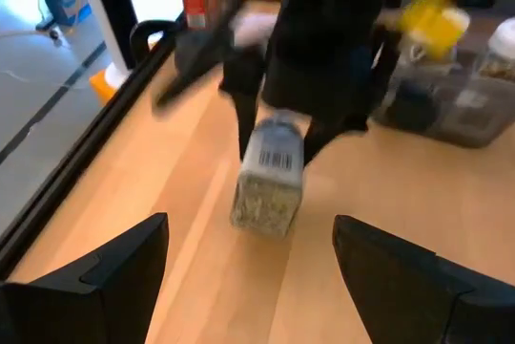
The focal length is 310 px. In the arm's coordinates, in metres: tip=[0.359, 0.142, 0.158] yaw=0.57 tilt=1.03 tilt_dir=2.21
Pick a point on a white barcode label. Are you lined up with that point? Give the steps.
White barcode label: pixel (276, 161)
Where the gripper would land if lowered straight down: (255, 333)
Gap right in the image ≈ 0.024 m
Gap up in the image ≈ 0.089 m
Image right, in the arm's axes = (cos(yaw), sin(yaw)) = (cos(0.57), sin(0.57)) = (0.842, 0.540)
Image up, in the arm's axes = (-sin(yaw), cos(yaw)) = (-0.540, 0.842)
Move = gap right × image right + gap up × image up = 0.024 × (0.842, 0.540) + 0.089 × (-0.540, 0.842) = (-0.028, 0.088) m
Goal = tip + move = (0.359, 0.142) + (-0.028, 0.088) = (0.331, 0.230) m
Length of the move = √((-0.028)² + 0.088²) = 0.092 m
Lined up (within 0.02 m)? 0.092 ≥ 0.02, so no
